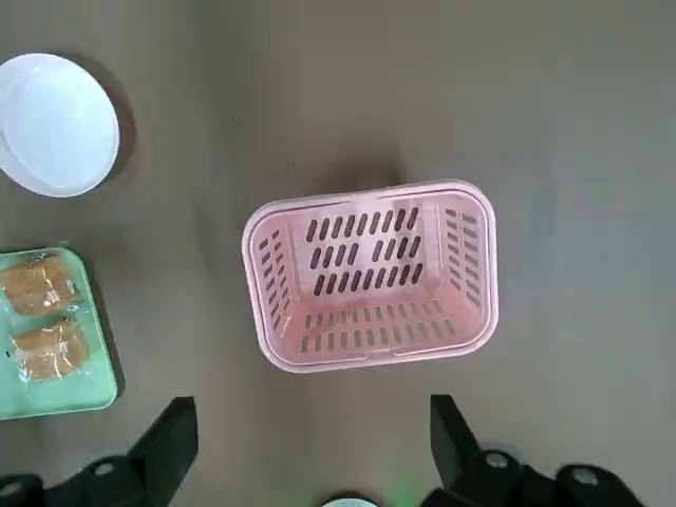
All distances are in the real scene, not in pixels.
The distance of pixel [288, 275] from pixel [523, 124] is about 38.6 centimeters.
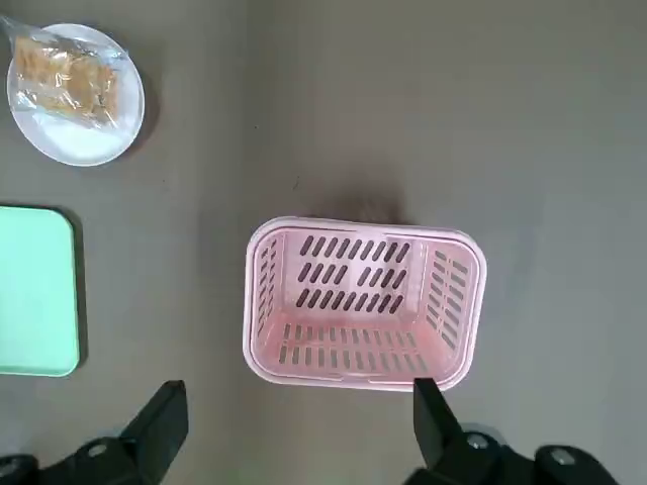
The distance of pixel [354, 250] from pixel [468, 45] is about 32.9 centimeters.
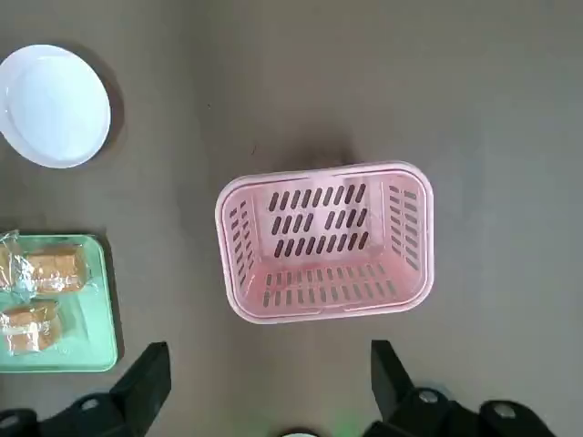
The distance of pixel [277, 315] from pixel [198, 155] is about 29.1 centimeters.
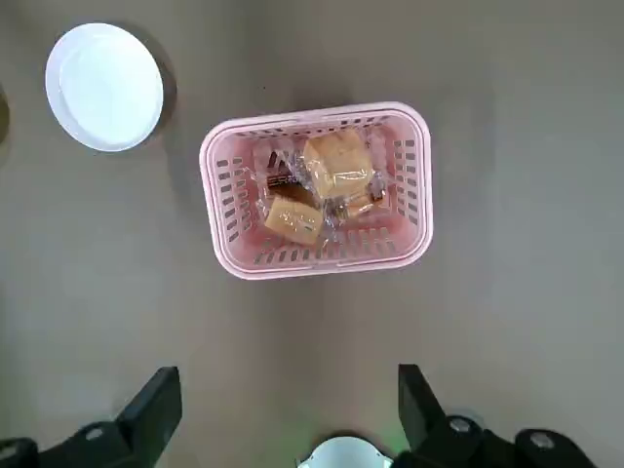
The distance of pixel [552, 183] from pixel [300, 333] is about 47.8 centimeters.
